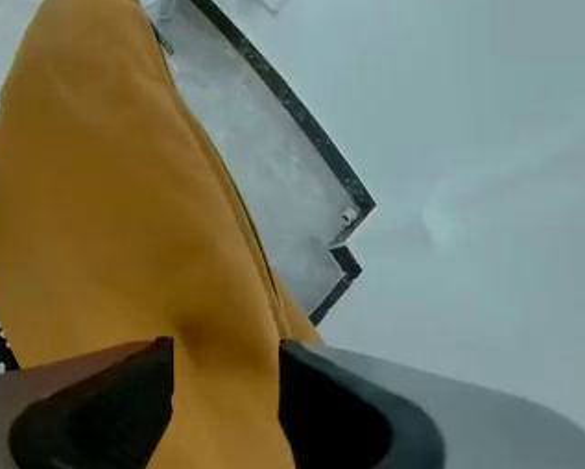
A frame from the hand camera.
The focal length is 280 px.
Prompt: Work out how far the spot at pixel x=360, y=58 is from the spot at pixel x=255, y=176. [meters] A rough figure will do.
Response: I get 0.58 m.

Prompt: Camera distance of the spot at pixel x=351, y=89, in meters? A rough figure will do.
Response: I'd say 0.98 m.

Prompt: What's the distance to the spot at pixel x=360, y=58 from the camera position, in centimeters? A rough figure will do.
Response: It's about 88 cm away.

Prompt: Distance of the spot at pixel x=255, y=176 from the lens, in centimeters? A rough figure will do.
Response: Depth: 104 cm.

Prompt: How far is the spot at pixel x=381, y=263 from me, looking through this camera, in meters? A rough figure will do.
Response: Approximately 0.99 m.

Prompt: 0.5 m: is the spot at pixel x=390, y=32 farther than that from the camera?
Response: Yes

